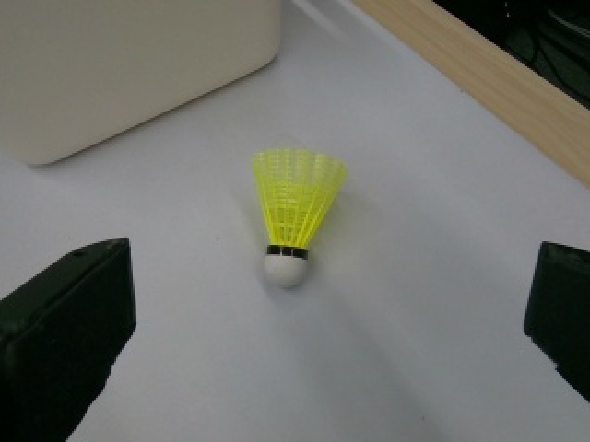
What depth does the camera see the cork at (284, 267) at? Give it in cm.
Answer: 24.2 cm
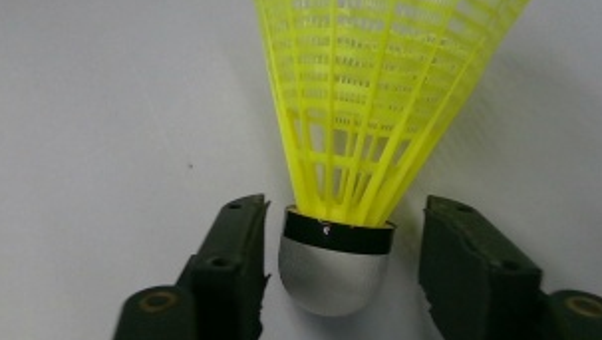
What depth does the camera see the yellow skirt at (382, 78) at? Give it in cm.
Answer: 8.9 cm
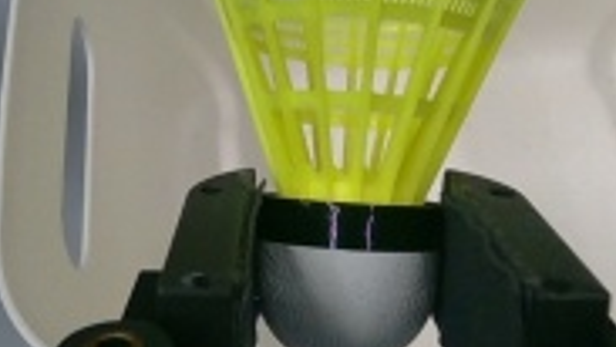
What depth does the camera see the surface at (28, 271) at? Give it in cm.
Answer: 15.5 cm
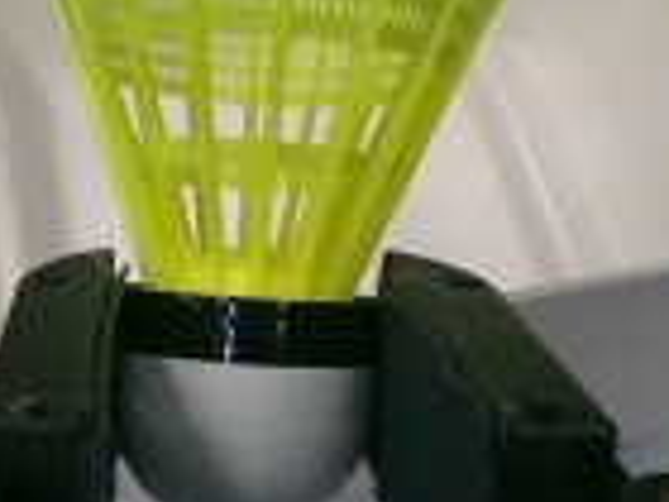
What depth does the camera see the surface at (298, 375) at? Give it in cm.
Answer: 9.3 cm
